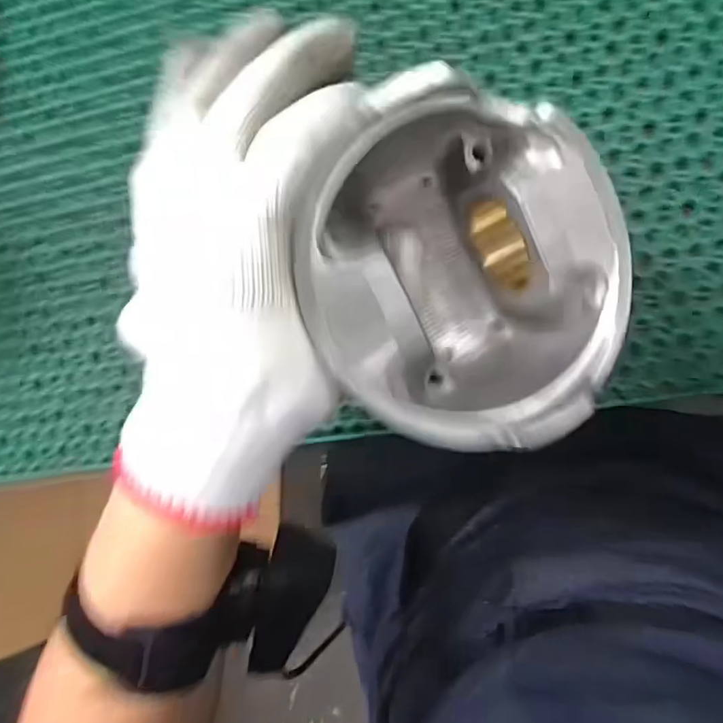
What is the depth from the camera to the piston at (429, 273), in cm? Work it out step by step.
Edge pixels: (443, 62), (445, 449)
True span across the line of sight: about 15.0 cm
Span in pixels = sqrt((445 - 443)^2 + (449 - 62)^2) = 387 px
Focal length: about 540 px
Depth = focal length * true span / span in pixels = 540 * 15.0 / 387 = 20.9 cm
